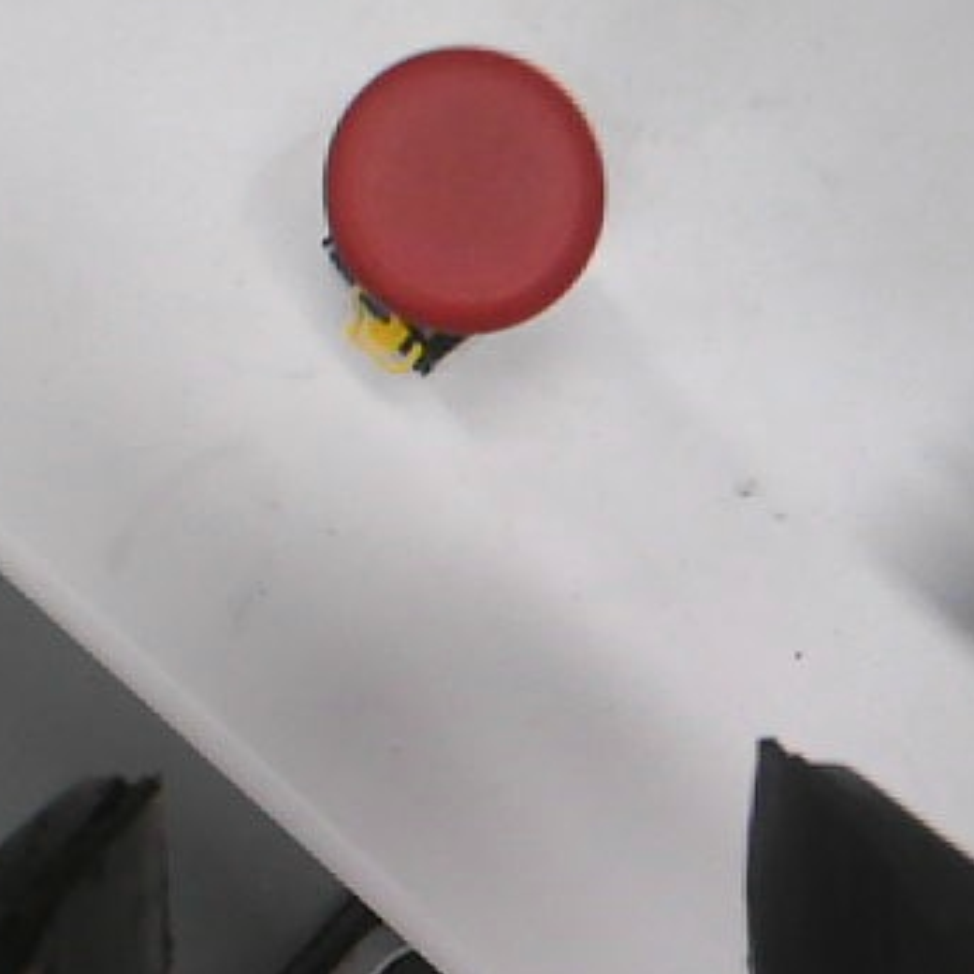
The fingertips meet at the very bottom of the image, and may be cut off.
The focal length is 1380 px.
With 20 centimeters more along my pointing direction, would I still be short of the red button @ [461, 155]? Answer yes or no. No
